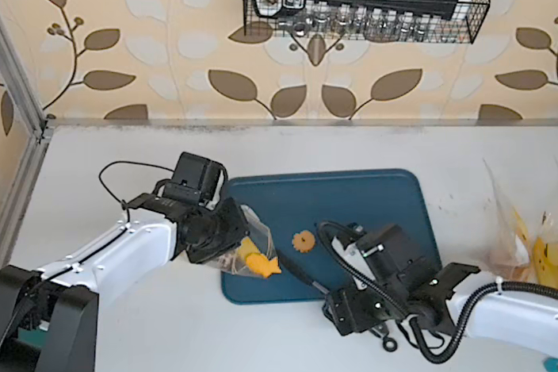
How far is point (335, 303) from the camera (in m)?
0.831
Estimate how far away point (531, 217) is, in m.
1.004
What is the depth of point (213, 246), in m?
0.824
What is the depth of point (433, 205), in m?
1.095
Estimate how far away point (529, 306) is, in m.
0.568
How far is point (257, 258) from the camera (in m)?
0.995
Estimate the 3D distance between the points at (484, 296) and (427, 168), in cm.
57.2
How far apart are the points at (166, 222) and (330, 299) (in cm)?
29.3
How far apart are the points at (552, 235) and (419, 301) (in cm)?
45.2
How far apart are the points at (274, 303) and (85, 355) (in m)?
0.486
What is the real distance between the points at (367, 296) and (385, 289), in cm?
4.4
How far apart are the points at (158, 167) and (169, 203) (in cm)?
16.6
